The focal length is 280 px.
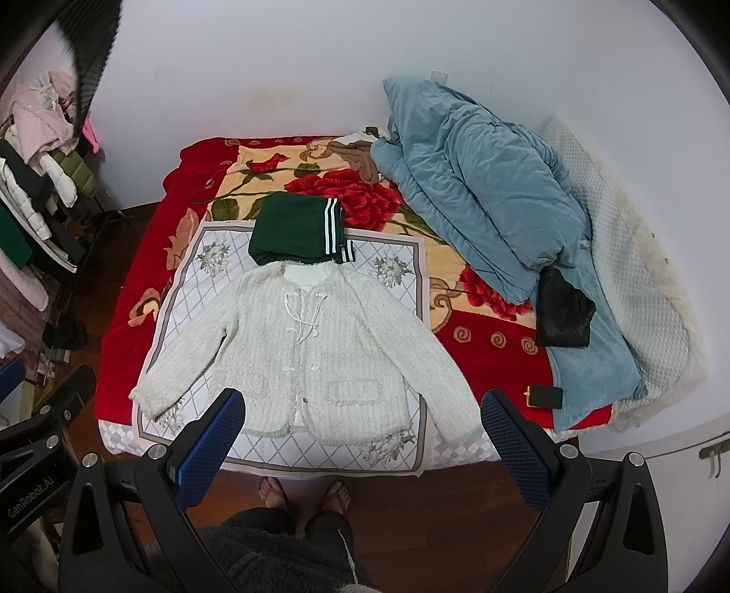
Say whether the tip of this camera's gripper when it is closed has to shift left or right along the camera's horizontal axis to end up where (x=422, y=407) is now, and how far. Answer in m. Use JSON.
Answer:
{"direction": "right", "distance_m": 0.158}

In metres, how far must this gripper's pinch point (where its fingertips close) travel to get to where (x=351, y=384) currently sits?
0.620

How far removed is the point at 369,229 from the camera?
40.36 inches

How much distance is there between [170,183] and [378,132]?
1083mm

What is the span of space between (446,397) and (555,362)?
473mm

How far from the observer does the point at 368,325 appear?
80.8cm

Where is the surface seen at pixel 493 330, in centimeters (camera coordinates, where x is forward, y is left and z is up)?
(87.9, -43.8, -7.1)

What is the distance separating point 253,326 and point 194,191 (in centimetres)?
77.0

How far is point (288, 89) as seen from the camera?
1029 millimetres

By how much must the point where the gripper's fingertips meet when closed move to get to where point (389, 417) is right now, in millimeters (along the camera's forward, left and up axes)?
(566, -67, -246)

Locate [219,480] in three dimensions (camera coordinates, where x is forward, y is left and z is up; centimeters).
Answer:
(91.9, 61.6, -73.3)

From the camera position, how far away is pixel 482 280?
3.179 ft

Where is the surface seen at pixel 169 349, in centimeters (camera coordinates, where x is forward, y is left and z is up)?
(71.0, 59.9, -12.5)

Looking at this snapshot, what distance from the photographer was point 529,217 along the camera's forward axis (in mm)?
762

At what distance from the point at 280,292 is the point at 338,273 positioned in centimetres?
19.1

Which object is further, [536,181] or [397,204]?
[397,204]

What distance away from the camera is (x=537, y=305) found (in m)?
0.919

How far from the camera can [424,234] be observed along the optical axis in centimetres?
104.2

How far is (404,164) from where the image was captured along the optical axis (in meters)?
1.054

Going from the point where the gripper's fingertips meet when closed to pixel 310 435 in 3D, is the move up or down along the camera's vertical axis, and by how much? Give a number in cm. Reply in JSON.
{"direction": "down", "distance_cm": 28.2}

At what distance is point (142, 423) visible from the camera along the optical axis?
0.582 meters

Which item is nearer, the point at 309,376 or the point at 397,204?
the point at 309,376

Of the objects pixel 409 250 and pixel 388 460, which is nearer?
pixel 388 460

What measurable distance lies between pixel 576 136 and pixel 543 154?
40.2 centimetres

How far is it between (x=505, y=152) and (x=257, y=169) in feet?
3.453
